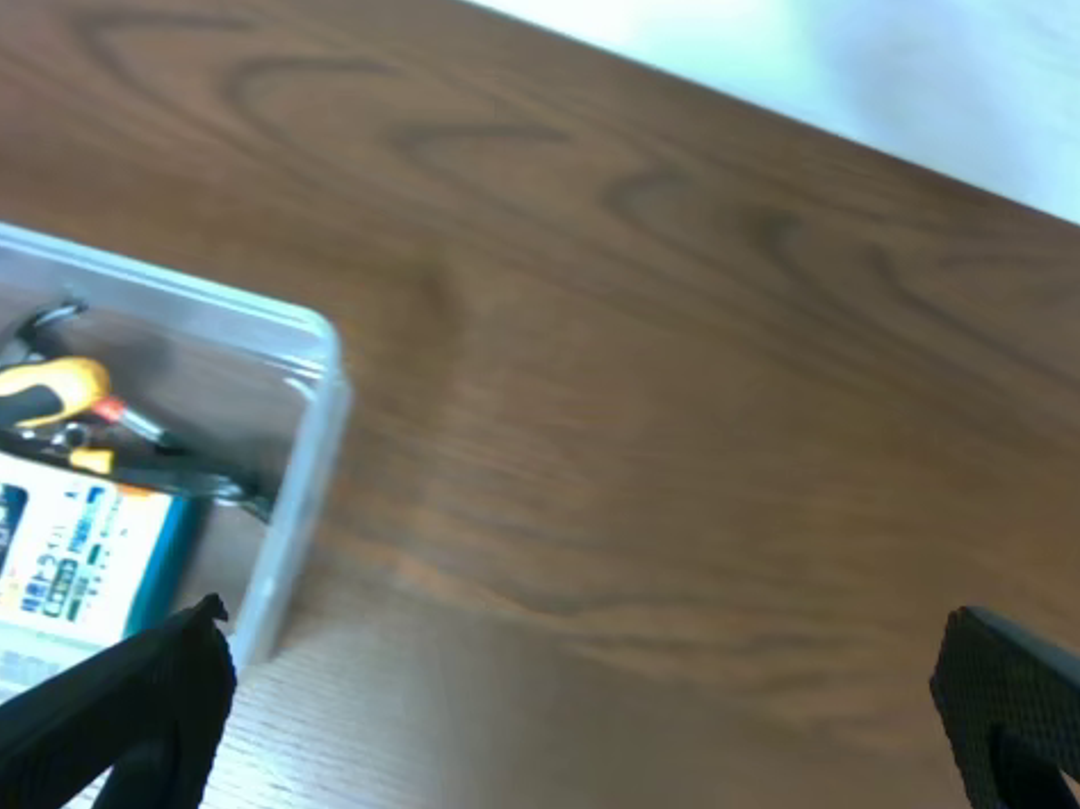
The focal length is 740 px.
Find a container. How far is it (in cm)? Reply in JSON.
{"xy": [222, 356], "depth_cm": 41.3}
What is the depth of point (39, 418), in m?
0.358
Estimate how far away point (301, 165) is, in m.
0.442
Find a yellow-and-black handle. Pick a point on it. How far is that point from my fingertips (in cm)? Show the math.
Where the fingertips would meet: at (575, 669), depth ≈ 9.5 cm
Yellow-and-black handle: at (28, 397), depth ≈ 35.4 cm
Forward = object depth - fingertip depth = 35.4 - 9.5 = 25.9 cm
Right of the fingertips ≈ -26.5 cm
Down from the fingertips ≈ -3.5 cm
Total distance = √(forward² + right² + down²) = √(25.9² + (-26.5)² + (-3.5)²) = 37.2 cm
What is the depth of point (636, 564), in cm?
41.5
